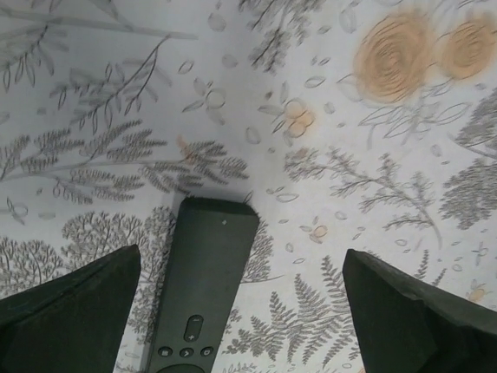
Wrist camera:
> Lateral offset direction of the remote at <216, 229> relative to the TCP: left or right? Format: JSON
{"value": "left"}
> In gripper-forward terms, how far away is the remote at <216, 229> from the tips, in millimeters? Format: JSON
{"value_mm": 25}
